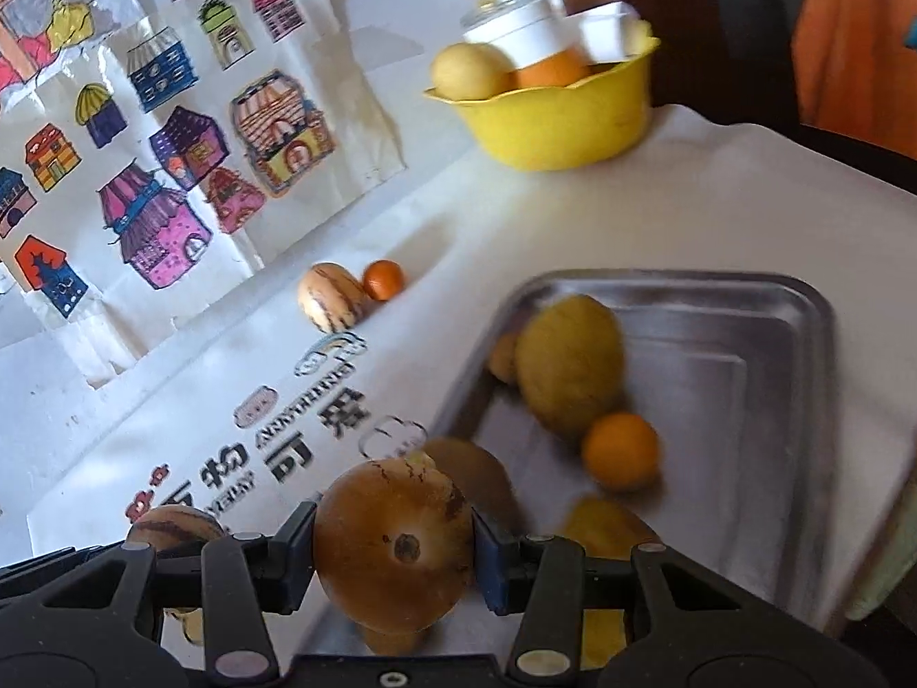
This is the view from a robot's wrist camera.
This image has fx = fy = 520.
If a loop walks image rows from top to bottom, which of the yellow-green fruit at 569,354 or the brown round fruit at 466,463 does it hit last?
the brown round fruit

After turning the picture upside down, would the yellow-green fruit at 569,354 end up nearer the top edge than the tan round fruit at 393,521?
no

